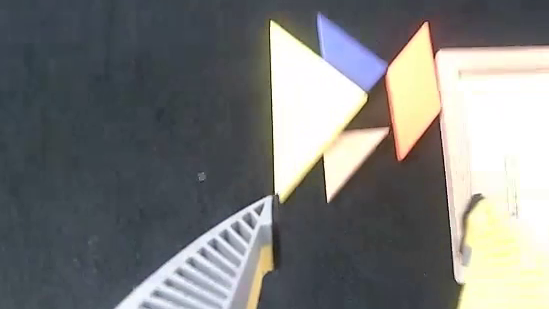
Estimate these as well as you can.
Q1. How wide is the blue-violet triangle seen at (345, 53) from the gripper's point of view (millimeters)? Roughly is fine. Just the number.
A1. 19

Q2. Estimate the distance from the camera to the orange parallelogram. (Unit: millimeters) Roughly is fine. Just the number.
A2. 237

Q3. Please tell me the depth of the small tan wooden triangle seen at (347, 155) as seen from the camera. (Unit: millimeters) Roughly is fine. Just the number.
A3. 231

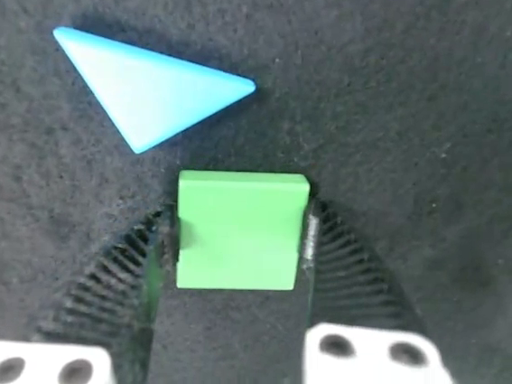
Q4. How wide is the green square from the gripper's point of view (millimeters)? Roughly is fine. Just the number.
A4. 33

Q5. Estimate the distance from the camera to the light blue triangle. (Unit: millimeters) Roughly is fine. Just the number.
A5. 97

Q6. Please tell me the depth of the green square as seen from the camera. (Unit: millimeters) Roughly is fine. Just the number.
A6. 114

